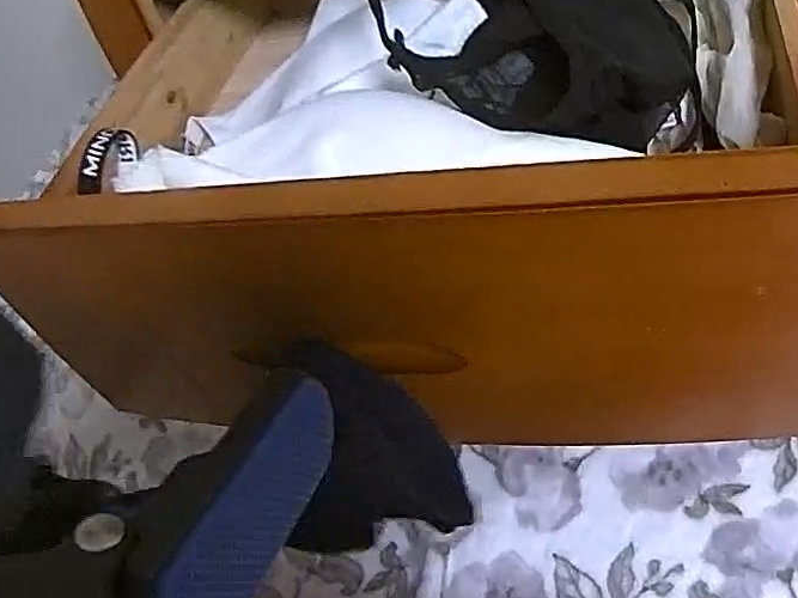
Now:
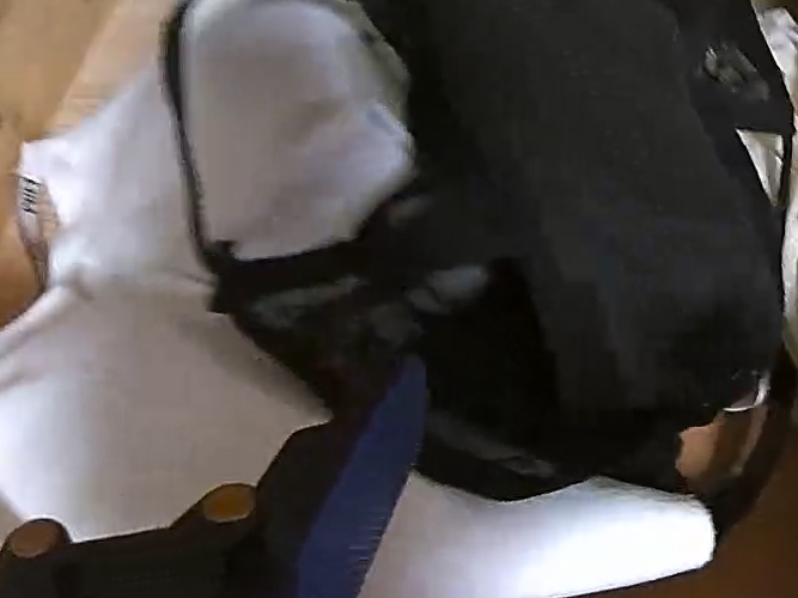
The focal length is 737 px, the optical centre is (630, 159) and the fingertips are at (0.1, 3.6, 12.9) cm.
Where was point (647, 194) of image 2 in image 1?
[613, 6]
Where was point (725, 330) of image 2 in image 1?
[659, 67]
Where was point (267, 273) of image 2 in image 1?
[415, 60]
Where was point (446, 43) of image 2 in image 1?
out of view
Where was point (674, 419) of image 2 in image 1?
[637, 105]
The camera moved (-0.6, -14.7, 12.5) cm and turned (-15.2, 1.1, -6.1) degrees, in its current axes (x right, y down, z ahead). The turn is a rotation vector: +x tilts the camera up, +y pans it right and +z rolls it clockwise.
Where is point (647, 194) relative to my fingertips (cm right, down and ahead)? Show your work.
Match in image 1: (613, 6)
Lens distortion: small
Corrected for the turn = (613, 6) rotated by (15.2, -1.1, 6.1) degrees = (626, -217)
Disparity in y = -217 - 194 = -411 px
Pixels from centre = -217 - 159 = -376 px
Depth = (focal length · move down - pixels from centre · move ahead) / disparity = (737 · (-14.7) - (-376) · 12.5) / (-411) = (-10833.9 - (-4700)) / (-411) = -6133.9 / (-411) = 14.9 cm
Right of the camera = (x - centre x) · depth / focal length = (647 - 630) · 14.9 / 737 = 0.3 cm
Down from the camera = (y - centre y) · depth / focal length = (194 - 159) · 14.9 / 737 = 0.7 cm
Offset = (right, down, depth) - fingertips = (0.3, 0.7, 14.9) - (0.1, 3.6, 12.9) = (0.2, -2.9, 2.0) cm
Between the fingers? no
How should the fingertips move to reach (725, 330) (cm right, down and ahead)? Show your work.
Match in image 1: (659, 67)
Lens distortion: small
Corrected for the turn = (659, 67) rotated by (15.2, -1.1, 6.1) degrees = (668, -140)
Disparity in y = -140 - 330 = -470 px
Pixels from centre = -140 - 159 = -299 px
Depth = (focal length · move down - pixels from centre · move ahead) / disparity = (737 · (-14.7) - (-299) · 12.5) / (-470) = (-10833.9 - (-3737.5)) / (-470) = -7096.4 / (-470) = 15.1 cm
Right of the camera = (x - centre x) · depth / focal length = (725 - 630) · 15.1 / 737 = 1.9 cm
Down from the camera = (y - centre y) · depth / focal length = (330 - 159) · 15.1 / 737 = 3.5 cm
Offset = (right, down, depth) - fingertips = (1.9, 3.5, 15.1) - (0.1, 3.6, 12.9) = (1.8, -0.1, 2.2) cm
Between the fingers? no
